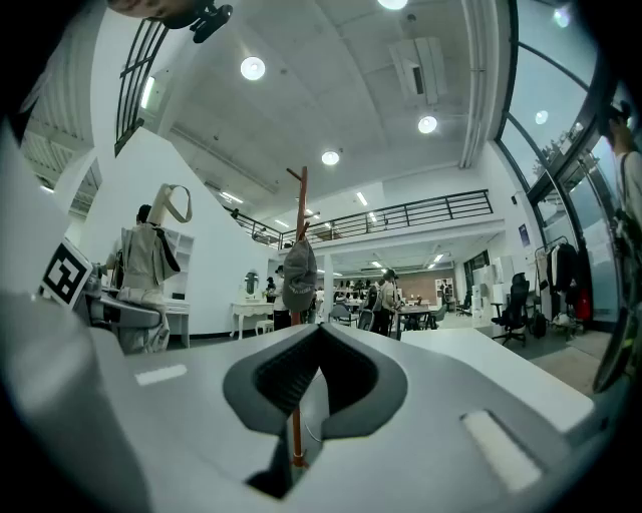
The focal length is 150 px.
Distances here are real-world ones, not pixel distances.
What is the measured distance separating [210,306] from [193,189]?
238.1 cm

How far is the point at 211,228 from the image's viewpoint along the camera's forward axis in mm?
2774

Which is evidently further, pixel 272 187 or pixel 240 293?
pixel 272 187

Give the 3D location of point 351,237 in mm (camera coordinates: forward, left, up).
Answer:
(4479, -902, 421)

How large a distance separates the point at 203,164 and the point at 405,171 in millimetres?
7195

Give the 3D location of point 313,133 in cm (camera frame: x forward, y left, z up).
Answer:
(363.0, 22.3, 331.9)

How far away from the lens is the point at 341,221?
16.945 feet

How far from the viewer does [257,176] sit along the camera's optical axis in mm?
5173

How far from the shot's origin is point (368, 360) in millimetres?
64

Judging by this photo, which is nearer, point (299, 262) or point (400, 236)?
point (299, 262)

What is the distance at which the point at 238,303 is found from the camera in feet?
10.067

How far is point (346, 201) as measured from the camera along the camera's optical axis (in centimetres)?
574.6

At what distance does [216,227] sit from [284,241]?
143.89 inches

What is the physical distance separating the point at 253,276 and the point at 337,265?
2901 mm

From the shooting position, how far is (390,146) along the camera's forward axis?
3700 millimetres

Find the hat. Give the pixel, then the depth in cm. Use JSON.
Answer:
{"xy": [298, 281], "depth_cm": 53.1}

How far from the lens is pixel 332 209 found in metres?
6.186

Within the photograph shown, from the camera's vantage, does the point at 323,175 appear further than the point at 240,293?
Yes

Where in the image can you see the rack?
[300, 199]
